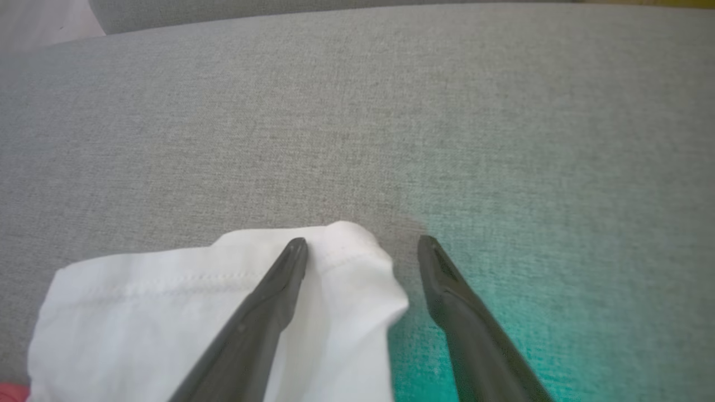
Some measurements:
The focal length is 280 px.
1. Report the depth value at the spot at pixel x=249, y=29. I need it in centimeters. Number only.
16.5
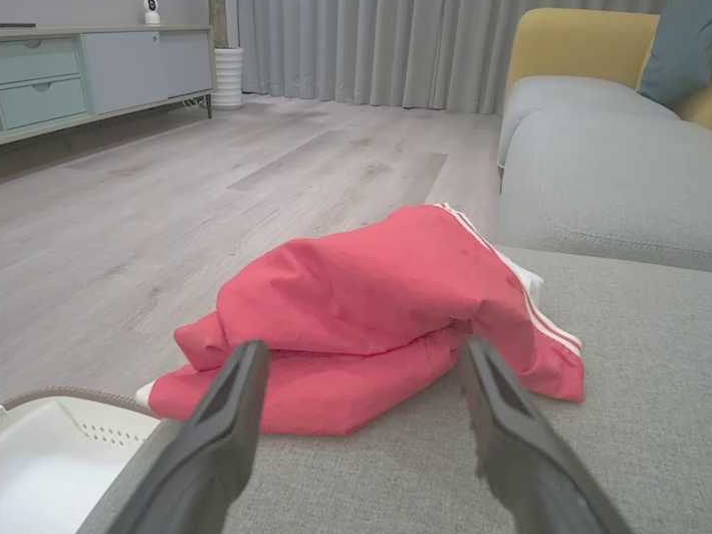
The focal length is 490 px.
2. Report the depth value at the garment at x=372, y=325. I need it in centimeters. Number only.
28.5
